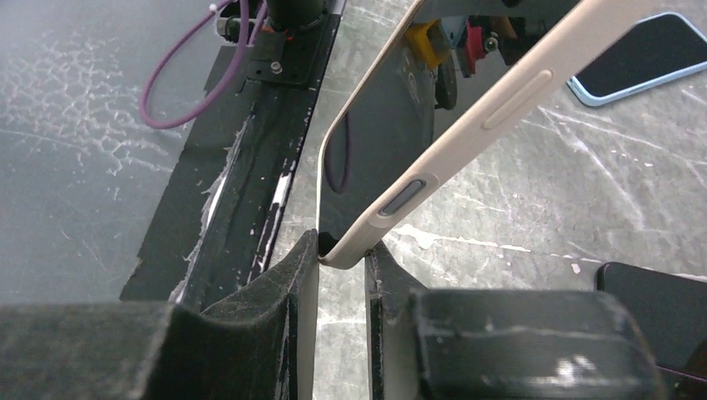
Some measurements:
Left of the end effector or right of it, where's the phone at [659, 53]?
right
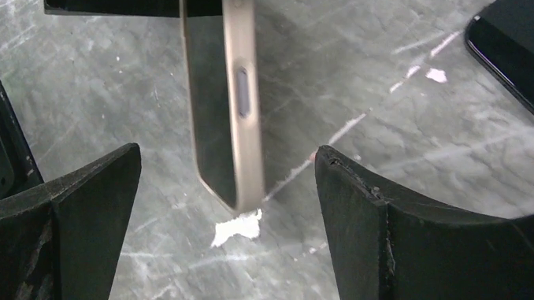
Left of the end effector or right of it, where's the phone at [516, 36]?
right
